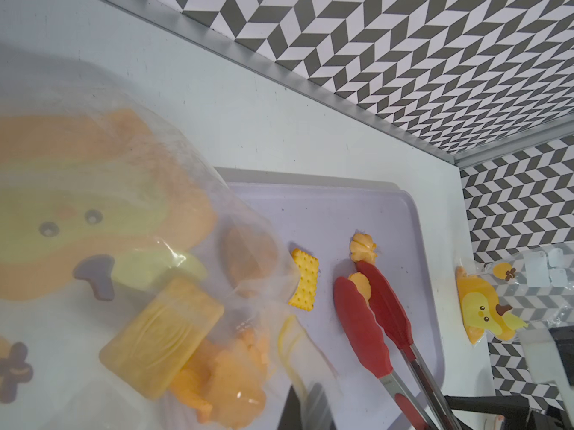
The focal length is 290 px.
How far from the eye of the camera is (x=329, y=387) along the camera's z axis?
0.265m

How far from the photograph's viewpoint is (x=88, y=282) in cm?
16.4

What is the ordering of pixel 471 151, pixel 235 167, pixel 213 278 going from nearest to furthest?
pixel 213 278
pixel 235 167
pixel 471 151

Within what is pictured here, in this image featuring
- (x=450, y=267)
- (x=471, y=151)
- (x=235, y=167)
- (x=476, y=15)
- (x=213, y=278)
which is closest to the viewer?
(x=213, y=278)

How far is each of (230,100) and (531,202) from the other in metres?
0.691

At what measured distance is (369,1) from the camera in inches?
10.81

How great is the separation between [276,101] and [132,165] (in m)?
0.177

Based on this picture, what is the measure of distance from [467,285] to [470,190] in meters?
0.274

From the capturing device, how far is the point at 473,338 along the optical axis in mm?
545

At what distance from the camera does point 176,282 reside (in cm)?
18.7

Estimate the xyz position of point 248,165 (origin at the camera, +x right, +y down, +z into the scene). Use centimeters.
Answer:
(-3.6, -4.3, 27.3)

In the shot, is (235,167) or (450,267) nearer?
(235,167)

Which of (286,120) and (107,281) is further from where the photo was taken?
(286,120)

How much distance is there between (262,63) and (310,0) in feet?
0.243

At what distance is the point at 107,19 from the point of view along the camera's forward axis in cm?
21.1

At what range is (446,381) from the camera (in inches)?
17.90

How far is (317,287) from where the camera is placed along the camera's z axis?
0.977ft

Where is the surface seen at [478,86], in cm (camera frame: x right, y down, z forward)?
(28.5, -18.0, 43.7)

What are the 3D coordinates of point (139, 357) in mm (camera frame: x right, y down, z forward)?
(-82, 75, 158)

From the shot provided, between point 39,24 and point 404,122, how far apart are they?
1.598 ft

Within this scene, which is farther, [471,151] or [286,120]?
[471,151]

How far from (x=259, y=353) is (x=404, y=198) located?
13.64 inches

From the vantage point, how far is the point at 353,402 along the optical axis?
298 millimetres
